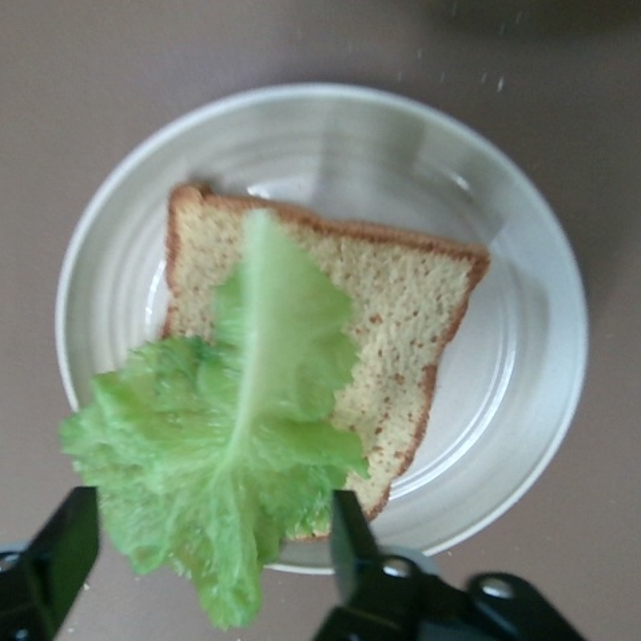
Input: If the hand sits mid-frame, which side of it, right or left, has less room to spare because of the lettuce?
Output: left
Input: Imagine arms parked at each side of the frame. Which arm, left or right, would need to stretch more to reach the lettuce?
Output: right
